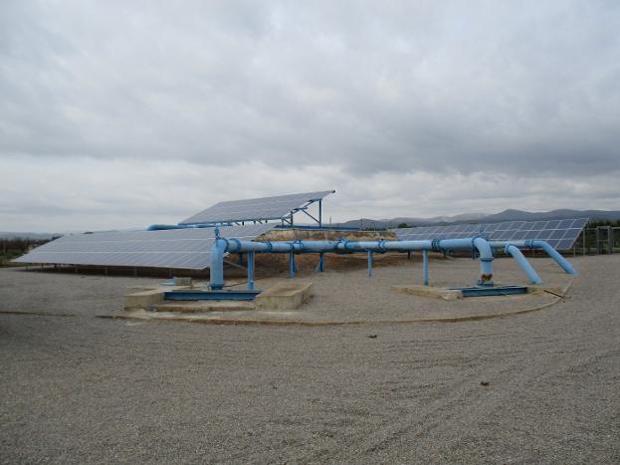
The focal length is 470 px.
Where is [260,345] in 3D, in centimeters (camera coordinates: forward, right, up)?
(772, -82, -187)

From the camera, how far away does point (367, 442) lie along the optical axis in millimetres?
4059

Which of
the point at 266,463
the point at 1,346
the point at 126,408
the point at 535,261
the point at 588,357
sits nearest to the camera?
the point at 266,463

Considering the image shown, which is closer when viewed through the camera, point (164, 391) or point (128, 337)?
point (164, 391)

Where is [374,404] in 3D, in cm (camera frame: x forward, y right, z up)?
(493, 69, -183)

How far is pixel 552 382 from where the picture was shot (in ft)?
18.1

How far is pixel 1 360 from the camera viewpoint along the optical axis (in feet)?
22.3

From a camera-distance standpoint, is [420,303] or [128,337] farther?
[420,303]

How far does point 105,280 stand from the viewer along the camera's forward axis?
64.3 feet

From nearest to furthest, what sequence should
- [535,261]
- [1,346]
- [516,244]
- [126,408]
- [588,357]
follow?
[126,408] < [588,357] < [1,346] < [516,244] < [535,261]

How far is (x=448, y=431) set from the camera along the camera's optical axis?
425 centimetres

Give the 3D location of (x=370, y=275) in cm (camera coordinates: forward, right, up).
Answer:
(2006, 262, -185)

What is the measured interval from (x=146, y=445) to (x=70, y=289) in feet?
46.4

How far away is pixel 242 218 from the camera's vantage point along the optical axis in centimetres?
2924

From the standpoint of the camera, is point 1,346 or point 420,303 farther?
point 420,303

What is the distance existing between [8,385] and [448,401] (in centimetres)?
521

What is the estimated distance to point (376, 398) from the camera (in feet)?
16.8

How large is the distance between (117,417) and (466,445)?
3339mm

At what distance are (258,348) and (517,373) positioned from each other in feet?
12.6

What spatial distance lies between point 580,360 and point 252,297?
25.9 feet

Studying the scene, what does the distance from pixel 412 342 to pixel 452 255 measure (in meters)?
28.0

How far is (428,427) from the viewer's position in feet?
14.2

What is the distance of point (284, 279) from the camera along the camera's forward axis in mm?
19296
